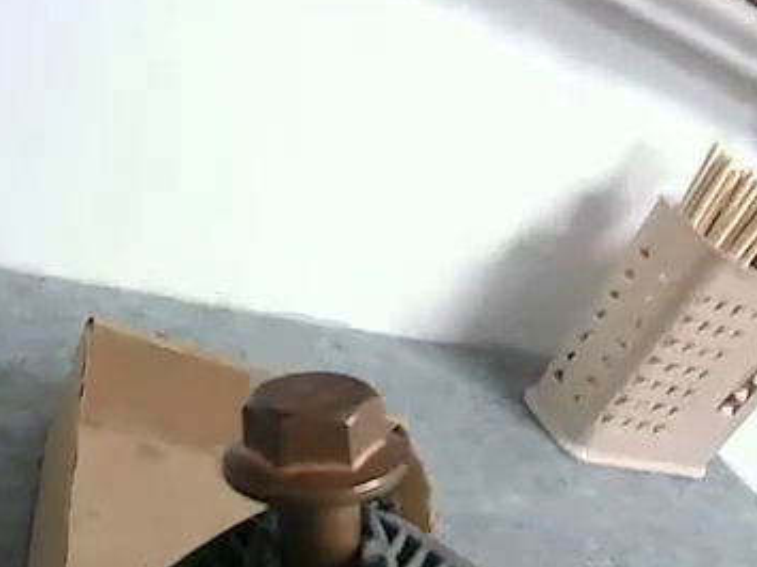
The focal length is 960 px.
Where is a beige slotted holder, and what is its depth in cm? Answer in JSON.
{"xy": [685, 320], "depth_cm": 57.2}
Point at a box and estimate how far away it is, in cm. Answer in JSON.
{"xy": [135, 493], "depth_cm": 40.4}
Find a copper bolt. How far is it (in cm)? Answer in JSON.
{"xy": [320, 450], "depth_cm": 10.9}
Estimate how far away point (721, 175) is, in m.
0.58
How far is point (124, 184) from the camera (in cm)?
48.9
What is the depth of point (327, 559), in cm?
11.5
